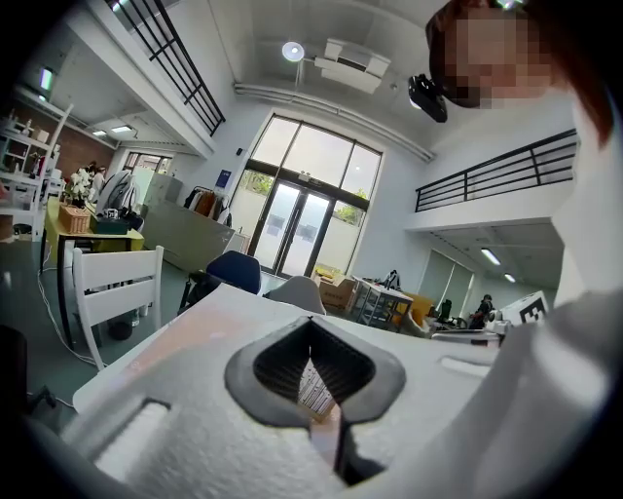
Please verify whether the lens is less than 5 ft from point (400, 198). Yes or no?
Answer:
no
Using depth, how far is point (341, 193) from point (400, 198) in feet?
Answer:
5.8
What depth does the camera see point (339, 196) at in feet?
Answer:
12.5
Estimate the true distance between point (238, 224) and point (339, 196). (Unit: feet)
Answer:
9.0
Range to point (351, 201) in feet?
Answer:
12.6
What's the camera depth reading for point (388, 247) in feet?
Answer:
12.3
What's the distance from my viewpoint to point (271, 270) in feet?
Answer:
12.3
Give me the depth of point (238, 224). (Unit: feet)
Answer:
11.8
